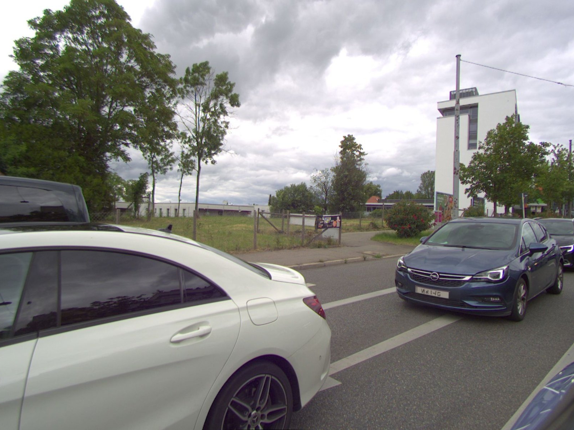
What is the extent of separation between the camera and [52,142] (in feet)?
69.0

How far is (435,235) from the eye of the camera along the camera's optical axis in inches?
262

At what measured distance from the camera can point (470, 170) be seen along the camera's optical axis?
2944cm

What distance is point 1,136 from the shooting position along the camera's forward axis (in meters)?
18.8

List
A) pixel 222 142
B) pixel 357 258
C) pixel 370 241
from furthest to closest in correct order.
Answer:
pixel 222 142 → pixel 370 241 → pixel 357 258

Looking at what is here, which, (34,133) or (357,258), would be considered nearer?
(357,258)

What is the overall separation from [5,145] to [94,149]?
228 inches

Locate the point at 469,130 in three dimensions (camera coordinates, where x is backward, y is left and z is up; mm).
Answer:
(-72576, -36308, 16228)

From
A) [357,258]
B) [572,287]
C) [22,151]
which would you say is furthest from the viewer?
[22,151]

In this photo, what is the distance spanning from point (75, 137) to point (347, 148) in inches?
1963

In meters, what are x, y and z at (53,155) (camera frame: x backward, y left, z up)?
(-20.46, 13.89, 3.40)

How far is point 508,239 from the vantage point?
6252mm

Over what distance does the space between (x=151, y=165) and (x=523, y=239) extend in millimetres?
36948

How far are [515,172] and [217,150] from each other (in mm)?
23232

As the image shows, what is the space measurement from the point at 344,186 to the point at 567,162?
28567mm

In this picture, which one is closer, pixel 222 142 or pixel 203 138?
pixel 222 142

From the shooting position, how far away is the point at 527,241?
6332 millimetres

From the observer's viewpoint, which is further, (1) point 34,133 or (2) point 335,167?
(2) point 335,167

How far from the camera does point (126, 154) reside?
2329 centimetres

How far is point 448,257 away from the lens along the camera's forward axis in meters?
5.52

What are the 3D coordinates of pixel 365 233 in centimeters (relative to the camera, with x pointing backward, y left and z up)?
(-2191, -473, -109)

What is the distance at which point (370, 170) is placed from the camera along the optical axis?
59.8 meters

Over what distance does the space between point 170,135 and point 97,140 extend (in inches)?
231
